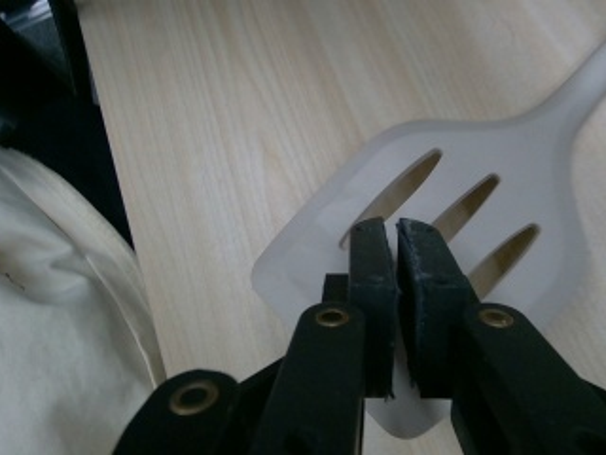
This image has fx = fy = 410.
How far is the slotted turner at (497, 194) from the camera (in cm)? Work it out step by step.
Real size ≈ 6.6 cm
Opposite edges: (461, 122), (556, 310)
Size in the image = √((556 - 461)² + (310 - 122)²) = 211 px
Distance from the camera = focal length · real size / size in the image = 410 · 6.6 / 211 = 12.8 cm
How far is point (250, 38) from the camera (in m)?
0.186
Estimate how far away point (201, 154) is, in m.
0.178
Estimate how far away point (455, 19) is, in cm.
17.1
